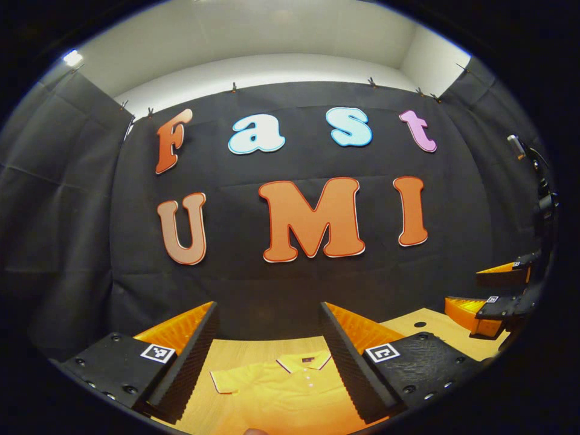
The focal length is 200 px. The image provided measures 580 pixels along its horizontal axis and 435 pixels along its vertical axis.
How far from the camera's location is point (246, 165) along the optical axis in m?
0.754

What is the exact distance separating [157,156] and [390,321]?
5.045 feet

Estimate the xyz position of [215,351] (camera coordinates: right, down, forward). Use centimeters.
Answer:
(-26.7, 58.9, 53.4)

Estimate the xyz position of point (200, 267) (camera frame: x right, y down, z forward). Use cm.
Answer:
(-34.9, 22.7, 67.7)

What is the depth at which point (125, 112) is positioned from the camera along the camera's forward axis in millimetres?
902

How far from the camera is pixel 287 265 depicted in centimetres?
68.9

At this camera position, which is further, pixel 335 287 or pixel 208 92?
pixel 208 92

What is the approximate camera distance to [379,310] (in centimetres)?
69.1

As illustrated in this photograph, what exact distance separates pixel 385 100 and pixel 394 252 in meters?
0.922

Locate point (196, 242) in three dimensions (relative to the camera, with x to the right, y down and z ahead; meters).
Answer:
(-0.371, 0.114, 0.702)

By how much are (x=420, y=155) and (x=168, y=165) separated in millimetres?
1300

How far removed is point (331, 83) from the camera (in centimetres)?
86.0

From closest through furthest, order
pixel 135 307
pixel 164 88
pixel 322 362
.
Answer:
1. pixel 322 362
2. pixel 135 307
3. pixel 164 88

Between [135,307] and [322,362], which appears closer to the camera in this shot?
[322,362]

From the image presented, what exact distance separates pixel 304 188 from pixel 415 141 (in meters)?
0.690

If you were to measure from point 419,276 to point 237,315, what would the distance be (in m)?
0.826

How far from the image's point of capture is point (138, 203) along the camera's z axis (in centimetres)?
73.1

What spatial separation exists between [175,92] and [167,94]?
9.5 centimetres

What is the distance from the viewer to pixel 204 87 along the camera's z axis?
1.069 meters

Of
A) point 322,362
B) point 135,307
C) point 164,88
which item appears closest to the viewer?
point 322,362

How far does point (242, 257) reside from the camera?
68.7cm

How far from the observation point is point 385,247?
2.332ft

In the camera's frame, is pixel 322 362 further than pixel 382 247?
No
